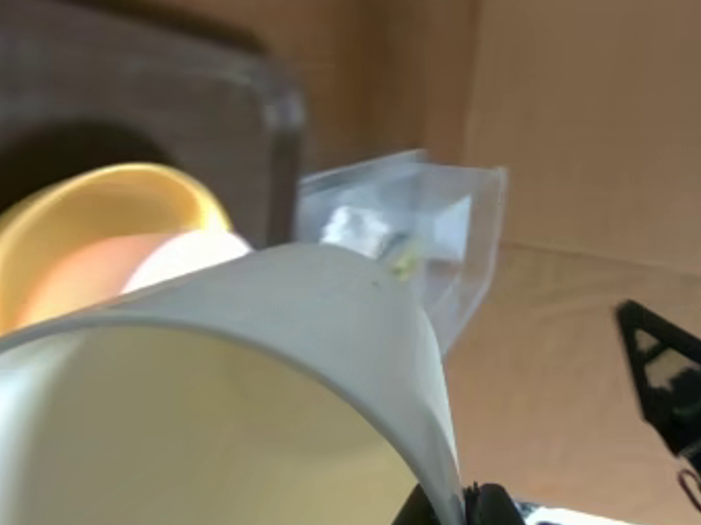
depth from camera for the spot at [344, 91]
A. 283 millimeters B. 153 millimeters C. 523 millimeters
C
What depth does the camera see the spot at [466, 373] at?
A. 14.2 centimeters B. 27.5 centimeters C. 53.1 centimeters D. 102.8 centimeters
D
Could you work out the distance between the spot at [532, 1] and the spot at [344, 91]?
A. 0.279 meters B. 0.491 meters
B
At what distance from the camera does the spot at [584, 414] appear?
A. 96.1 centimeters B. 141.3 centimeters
A
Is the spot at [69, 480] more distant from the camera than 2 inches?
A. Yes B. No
A
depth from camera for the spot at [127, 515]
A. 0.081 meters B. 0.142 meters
B
